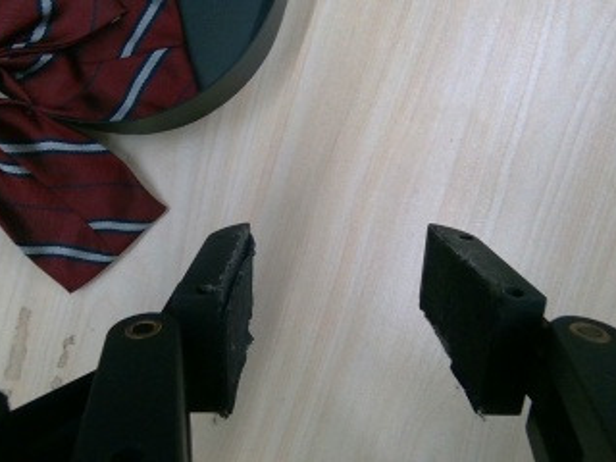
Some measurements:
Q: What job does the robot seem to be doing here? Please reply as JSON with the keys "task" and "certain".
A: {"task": "handling a striped cloth that lies partly on a dark round-edged object", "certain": false}
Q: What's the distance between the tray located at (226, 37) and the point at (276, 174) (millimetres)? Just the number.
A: 68
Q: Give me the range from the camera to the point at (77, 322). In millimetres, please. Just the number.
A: 209
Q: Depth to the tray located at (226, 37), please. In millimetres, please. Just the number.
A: 195
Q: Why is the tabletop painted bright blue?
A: The tabletop isn't blue; it has a pale, light-wood look with visible grain.
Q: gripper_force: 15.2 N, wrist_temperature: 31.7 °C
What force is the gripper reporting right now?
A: 15.2 N
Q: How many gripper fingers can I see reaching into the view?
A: Two gripper fingers are visible.
